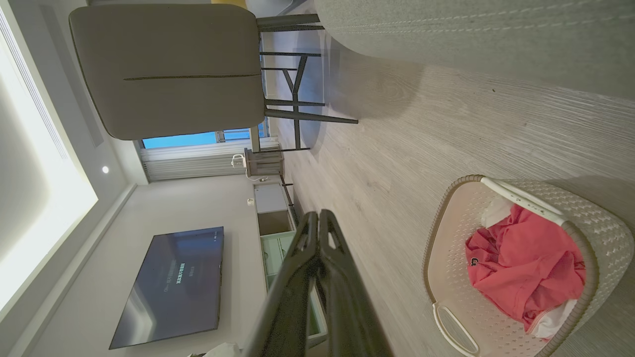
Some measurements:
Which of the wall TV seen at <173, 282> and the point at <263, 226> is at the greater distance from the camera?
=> the point at <263, 226>
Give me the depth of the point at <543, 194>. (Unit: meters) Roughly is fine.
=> ~0.36 m
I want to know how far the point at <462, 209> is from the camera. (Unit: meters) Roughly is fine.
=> ~0.46 m
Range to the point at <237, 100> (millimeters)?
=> ~927 mm
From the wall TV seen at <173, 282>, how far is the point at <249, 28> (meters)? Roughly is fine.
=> ~2.14 m
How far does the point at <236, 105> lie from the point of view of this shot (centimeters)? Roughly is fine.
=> ~94 cm
